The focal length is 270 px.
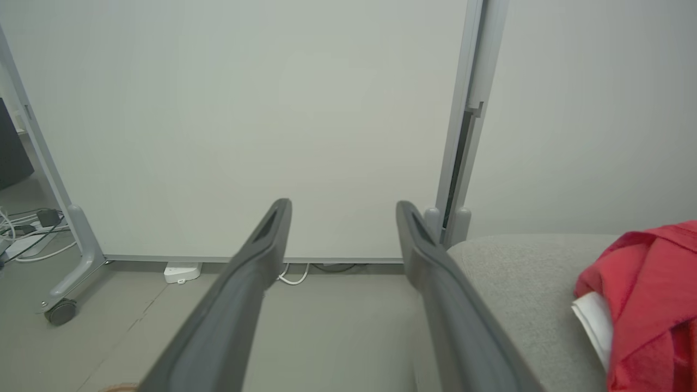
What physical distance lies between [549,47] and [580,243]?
40.3 centimetres

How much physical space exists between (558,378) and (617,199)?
28.41 inches

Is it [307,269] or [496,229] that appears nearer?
[496,229]

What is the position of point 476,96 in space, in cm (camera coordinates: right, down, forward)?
(28.0, -20.9, 56.7)

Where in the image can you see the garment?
[647,294]

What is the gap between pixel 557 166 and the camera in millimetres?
630

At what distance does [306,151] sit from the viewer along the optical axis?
622 millimetres

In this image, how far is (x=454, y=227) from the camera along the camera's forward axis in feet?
2.32

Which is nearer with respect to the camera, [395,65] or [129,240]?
[395,65]

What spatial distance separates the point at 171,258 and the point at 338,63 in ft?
2.34

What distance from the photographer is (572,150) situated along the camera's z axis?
24.04 inches

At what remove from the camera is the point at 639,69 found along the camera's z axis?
526mm

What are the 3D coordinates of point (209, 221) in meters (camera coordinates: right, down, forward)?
(-0.366, 0.075, 0.710)

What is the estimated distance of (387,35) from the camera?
20.33 inches

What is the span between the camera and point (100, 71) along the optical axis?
0.55 meters

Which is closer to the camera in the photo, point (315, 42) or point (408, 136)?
point (315, 42)

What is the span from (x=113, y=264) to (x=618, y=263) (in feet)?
3.90

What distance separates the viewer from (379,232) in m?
0.72
